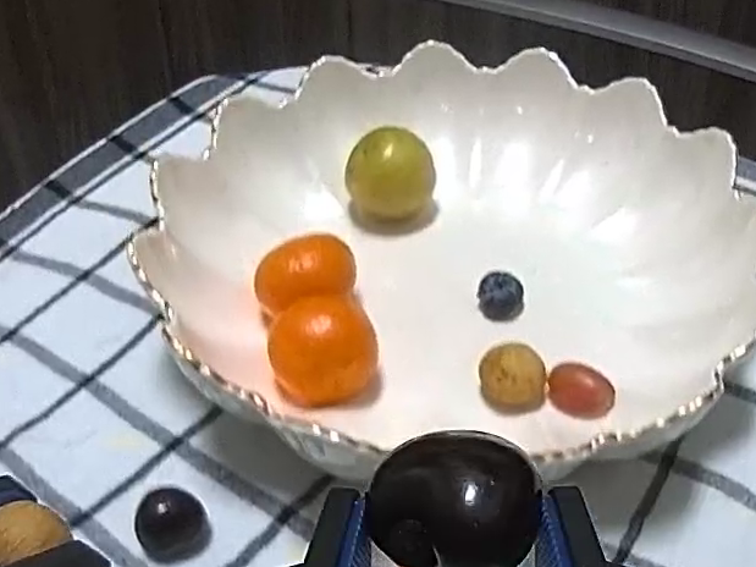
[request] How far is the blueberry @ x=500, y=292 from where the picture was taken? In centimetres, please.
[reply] approximately 34.1 centimetres
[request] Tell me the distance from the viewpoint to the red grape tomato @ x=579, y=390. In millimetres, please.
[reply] approximately 300 millimetres
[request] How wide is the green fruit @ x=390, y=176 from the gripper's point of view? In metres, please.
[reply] approximately 0.046 metres
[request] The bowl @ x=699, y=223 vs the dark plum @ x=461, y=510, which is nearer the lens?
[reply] the dark plum
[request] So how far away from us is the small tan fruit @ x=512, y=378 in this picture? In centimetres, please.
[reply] approximately 29.7 centimetres
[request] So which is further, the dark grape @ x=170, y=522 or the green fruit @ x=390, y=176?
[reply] the green fruit
